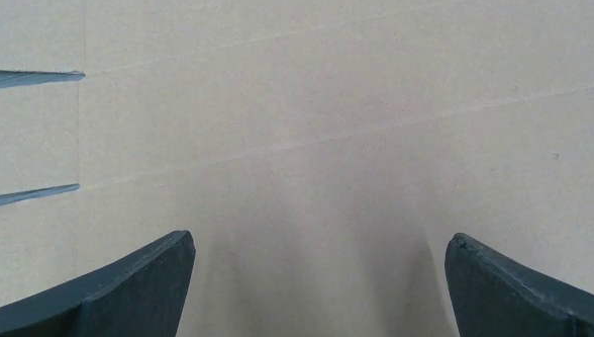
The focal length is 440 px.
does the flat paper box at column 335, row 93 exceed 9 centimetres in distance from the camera Yes.
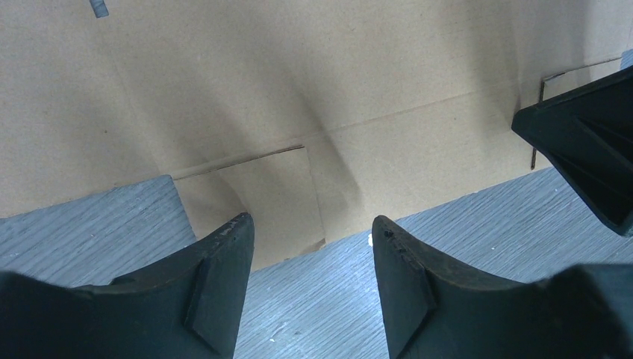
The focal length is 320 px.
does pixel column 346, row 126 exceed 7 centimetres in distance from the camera Yes.
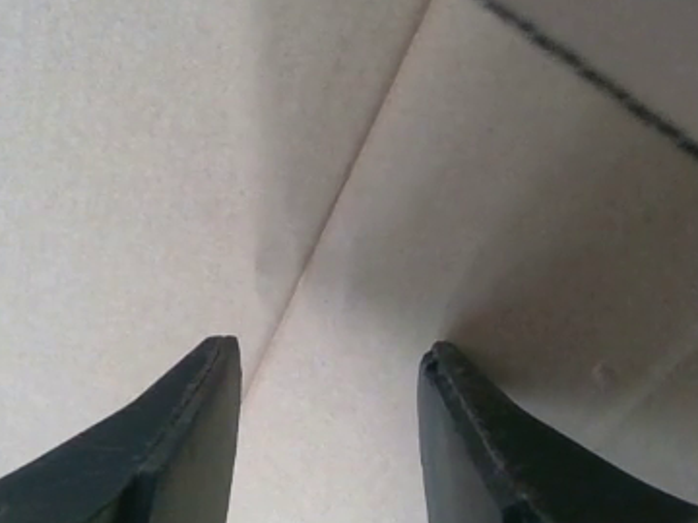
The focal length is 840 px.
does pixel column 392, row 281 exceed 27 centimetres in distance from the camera No.
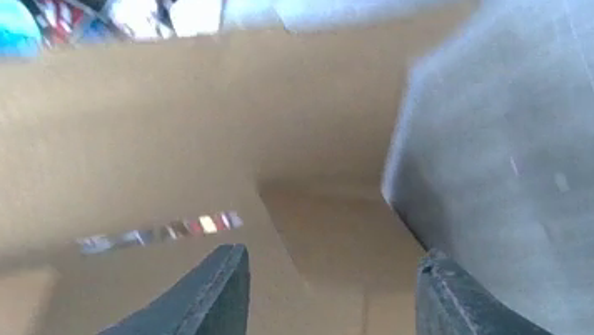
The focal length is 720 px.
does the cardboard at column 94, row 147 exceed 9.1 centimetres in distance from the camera Yes.
